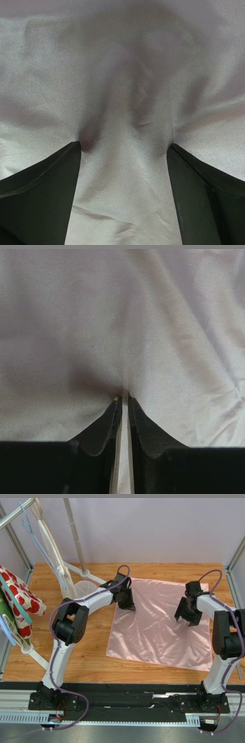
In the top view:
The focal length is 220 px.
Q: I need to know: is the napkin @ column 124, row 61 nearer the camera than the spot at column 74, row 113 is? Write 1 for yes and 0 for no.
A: 1
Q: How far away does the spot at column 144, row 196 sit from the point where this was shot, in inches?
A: 7.0 in
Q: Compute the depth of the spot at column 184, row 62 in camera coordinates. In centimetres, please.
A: 12.0 cm
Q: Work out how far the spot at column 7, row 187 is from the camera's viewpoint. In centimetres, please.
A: 7.6 cm
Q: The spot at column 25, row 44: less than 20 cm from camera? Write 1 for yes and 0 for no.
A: 1
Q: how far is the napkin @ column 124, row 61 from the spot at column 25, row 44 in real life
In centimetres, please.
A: 5.6 cm
